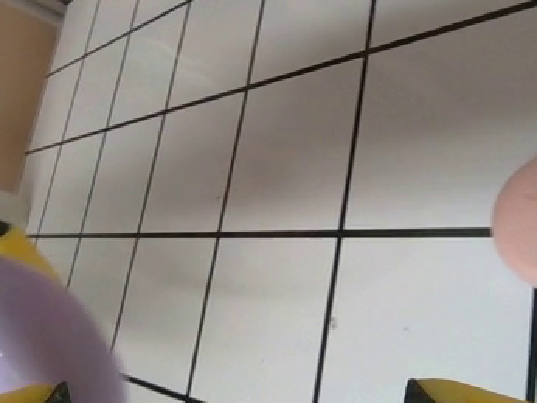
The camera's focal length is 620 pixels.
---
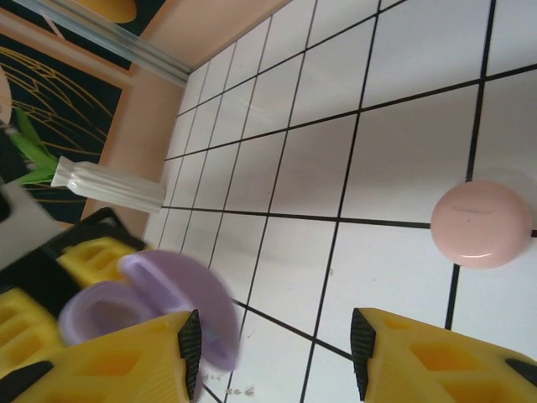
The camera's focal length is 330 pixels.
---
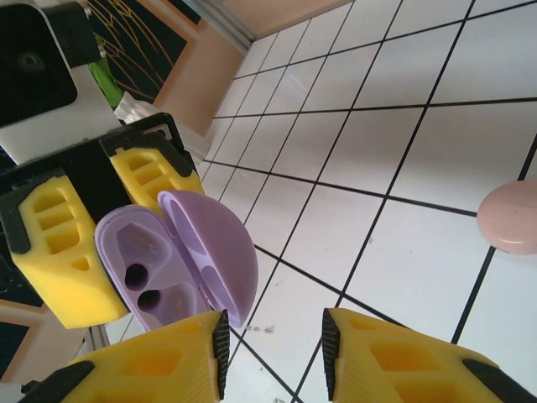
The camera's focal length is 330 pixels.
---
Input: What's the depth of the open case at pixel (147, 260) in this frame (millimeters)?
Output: 105
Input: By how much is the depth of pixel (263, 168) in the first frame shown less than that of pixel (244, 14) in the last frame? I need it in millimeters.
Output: 369
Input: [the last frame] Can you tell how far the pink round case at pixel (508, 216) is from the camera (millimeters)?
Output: 213
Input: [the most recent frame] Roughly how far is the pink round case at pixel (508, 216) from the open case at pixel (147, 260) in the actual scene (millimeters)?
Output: 222
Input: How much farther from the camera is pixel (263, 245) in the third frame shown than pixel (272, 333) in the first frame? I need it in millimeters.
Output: 91
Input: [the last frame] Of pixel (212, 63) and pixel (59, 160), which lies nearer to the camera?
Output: pixel (59, 160)
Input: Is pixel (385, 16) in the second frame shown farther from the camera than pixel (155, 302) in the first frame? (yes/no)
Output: No
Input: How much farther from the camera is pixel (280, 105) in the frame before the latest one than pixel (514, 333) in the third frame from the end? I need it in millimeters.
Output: 167
